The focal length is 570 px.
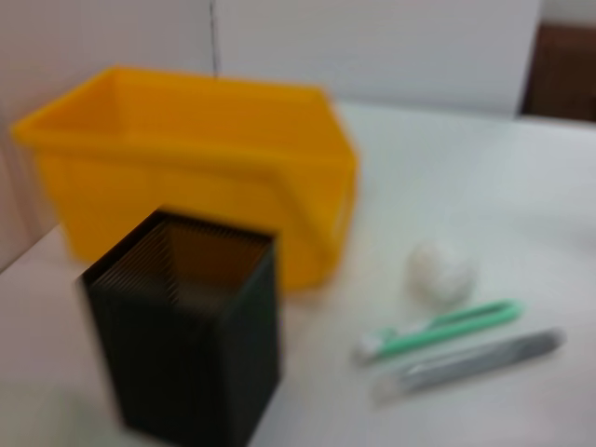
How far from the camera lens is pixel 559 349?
37.2cm

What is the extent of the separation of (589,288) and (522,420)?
152mm

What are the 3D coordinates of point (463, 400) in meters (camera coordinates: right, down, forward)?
(0.101, 0.103, 0.336)

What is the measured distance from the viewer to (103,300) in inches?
10.11

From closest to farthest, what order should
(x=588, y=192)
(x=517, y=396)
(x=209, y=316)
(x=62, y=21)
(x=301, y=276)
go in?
(x=209, y=316), (x=517, y=396), (x=301, y=276), (x=62, y=21), (x=588, y=192)

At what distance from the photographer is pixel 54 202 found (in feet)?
1.347

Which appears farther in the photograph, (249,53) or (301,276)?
(249,53)

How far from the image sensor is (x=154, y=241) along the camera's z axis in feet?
1.019

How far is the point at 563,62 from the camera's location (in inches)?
91.21

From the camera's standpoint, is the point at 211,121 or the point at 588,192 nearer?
the point at 211,121

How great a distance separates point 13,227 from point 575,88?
2.426 m

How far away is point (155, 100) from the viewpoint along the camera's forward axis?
0.482 metres

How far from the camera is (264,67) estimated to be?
2.572ft

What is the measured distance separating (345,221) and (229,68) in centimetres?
43.5

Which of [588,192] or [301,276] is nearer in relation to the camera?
[301,276]

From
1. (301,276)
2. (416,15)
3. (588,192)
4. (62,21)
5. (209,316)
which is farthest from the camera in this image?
(416,15)

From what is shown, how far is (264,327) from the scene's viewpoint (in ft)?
0.960

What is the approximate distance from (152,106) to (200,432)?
0.297 metres

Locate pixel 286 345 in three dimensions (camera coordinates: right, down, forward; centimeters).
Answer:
(-0.4, 7.9, 37.4)

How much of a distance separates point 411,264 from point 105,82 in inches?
11.28

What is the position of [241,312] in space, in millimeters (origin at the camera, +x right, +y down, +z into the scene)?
(-23, 39, 259)

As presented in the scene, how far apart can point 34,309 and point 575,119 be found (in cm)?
250.2

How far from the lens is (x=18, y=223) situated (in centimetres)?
44.5
